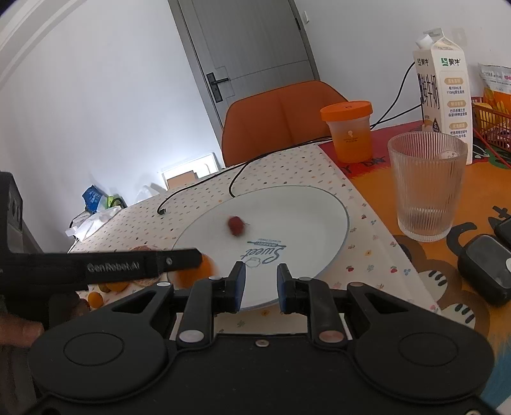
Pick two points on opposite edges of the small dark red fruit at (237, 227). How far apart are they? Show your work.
Real span ~ 2.8 cm
Opposite edges: (233, 216), (240, 235)
Span in the image = sqrt((240 - 233)**2 + (235 - 216)**2) = 20 px
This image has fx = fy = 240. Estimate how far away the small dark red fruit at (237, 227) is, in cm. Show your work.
Depth = focal length * real span / span in the image = 240 * 2.8 / 20 = 33.6 cm
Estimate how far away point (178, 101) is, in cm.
156.8
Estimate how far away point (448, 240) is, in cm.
19.6
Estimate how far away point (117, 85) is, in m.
1.424
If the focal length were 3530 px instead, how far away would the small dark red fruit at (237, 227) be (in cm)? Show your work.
Depth = focal length * real span / span in the image = 3530 * 2.8 / 20 = 494.2 cm
